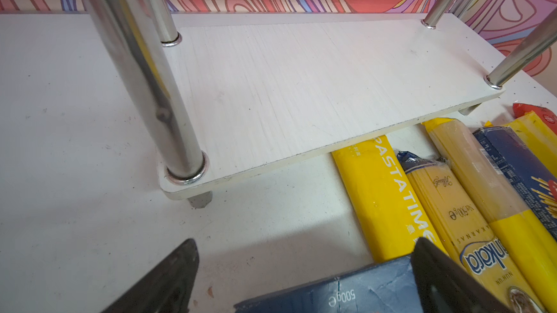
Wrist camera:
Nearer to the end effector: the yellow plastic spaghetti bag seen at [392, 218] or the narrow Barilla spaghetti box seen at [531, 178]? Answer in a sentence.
Of the narrow Barilla spaghetti box seen at [531, 178] and the yellow plastic spaghetti bag seen at [392, 218], the manipulator's fingertips sit nearer to the yellow plastic spaghetti bag.
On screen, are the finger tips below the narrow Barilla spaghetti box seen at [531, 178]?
Yes.
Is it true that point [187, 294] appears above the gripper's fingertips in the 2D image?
No.
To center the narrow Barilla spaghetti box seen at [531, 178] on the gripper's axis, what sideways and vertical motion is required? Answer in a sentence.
To center the narrow Barilla spaghetti box seen at [531, 178] on the tool axis, the gripper moves 319 mm right and 102 mm down.
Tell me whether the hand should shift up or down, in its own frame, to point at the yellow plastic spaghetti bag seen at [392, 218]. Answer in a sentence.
To aim directly at the yellow plastic spaghetti bag seen at [392, 218], the end effector must shift, in its own frame, down.
